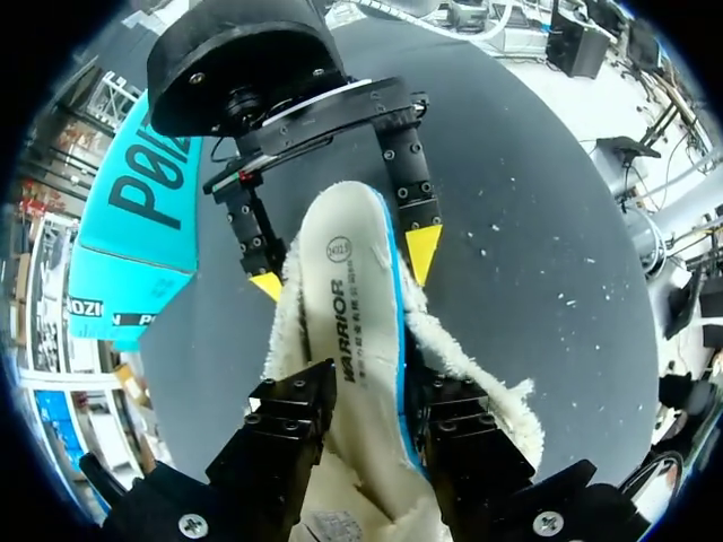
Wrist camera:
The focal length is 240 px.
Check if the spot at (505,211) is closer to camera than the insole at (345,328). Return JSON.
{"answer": false}

